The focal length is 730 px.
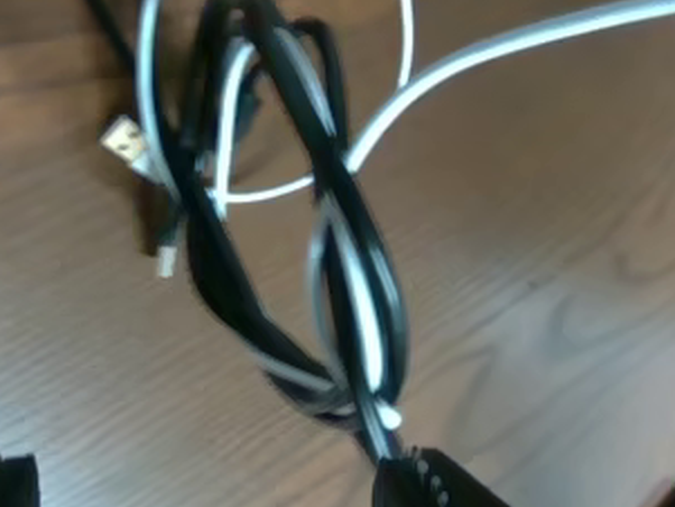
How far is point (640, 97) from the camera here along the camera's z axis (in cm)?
47.4

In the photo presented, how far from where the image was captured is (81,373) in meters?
0.23

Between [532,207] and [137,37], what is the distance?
248mm

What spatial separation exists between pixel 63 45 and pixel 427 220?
189 mm

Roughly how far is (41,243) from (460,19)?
0.22 m

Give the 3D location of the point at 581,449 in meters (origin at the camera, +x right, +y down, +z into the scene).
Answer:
(0.144, 0.119, 0.476)

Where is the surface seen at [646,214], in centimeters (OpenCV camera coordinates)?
(19.1, -2.5, 49.8)

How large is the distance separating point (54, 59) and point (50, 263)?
65mm

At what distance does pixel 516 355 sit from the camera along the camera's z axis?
0.41 m

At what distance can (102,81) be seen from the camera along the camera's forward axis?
0.745 ft

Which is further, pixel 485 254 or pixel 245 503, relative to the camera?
pixel 485 254

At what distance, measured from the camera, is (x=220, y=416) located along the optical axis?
0.912 ft

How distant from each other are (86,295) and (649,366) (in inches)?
16.25

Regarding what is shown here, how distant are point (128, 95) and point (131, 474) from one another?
0.13 m

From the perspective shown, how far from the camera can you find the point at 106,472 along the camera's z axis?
246mm

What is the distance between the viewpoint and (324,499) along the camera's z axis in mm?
323

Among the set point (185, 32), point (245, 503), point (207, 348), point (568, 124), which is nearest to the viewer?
point (185, 32)

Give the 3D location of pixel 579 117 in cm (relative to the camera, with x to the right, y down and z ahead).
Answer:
(13.1, -7.6, 43.1)

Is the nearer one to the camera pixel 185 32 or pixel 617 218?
pixel 185 32

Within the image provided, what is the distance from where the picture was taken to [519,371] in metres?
0.42

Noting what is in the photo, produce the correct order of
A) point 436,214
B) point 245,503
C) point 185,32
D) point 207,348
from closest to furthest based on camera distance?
1. point 185,32
2. point 207,348
3. point 245,503
4. point 436,214

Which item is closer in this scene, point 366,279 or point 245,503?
point 366,279

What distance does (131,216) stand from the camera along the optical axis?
0.789 feet
